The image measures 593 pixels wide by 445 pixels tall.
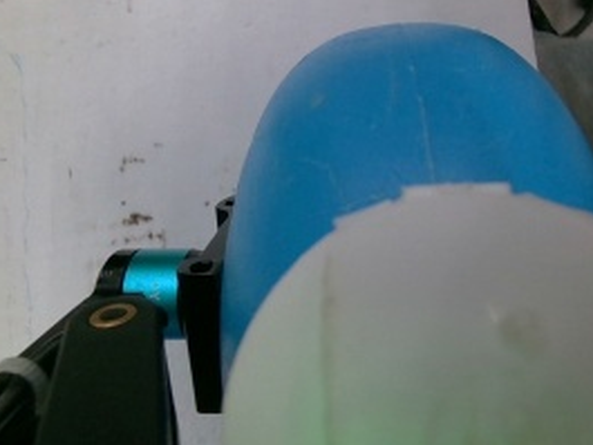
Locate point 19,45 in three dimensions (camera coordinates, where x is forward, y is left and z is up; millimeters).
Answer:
(305, 162, 104)

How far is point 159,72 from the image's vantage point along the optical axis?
29.4 centimetres

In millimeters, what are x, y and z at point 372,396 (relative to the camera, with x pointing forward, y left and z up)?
(58, -9, -21)

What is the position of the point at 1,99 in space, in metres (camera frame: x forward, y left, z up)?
(0.303, 0.170, 0.072)

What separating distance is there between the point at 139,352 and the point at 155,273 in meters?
0.027

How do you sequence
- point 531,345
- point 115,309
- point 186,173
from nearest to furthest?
point 531,345 < point 115,309 < point 186,173

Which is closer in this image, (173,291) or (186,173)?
(173,291)

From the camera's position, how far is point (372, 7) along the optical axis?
28.5cm

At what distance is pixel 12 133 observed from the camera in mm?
300

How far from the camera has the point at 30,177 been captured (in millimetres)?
296

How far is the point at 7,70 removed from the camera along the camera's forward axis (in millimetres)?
304

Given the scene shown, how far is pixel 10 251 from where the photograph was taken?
293mm

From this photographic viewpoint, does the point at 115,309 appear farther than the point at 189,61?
No

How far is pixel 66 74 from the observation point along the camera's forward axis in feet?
0.985

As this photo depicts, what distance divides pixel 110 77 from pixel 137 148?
46mm

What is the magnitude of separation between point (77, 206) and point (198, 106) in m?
0.089

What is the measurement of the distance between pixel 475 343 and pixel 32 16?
334 millimetres

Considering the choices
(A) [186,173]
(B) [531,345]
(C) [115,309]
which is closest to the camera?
(B) [531,345]

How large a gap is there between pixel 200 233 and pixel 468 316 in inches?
9.19

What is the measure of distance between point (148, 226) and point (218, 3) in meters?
0.139

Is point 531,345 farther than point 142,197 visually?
No

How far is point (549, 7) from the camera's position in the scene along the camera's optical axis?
3.038 ft

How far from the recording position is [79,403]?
0.231 ft
